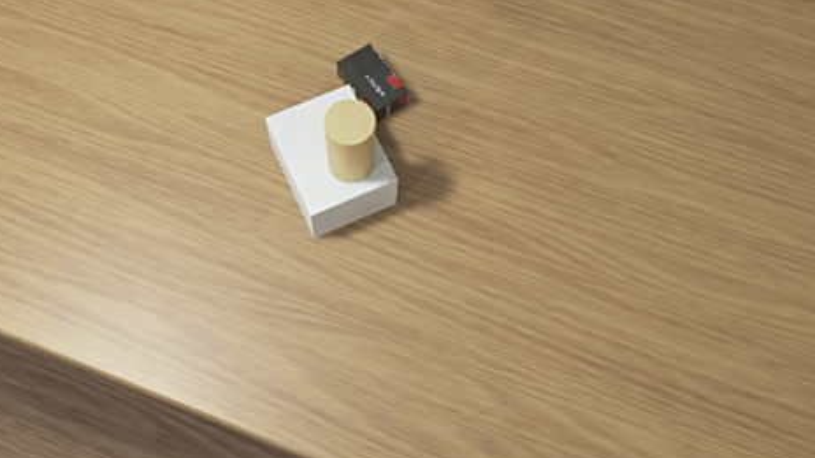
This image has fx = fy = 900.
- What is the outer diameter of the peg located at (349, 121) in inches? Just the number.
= 1.3
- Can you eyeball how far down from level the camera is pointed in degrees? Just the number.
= 70
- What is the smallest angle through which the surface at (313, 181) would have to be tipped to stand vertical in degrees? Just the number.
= 90
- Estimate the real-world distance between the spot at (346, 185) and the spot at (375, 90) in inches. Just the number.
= 3.6
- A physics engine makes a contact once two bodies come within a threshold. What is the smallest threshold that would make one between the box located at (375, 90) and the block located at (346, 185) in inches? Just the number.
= 0.4
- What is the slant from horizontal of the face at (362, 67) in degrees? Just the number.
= 0
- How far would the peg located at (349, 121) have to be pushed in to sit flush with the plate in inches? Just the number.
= 2.4
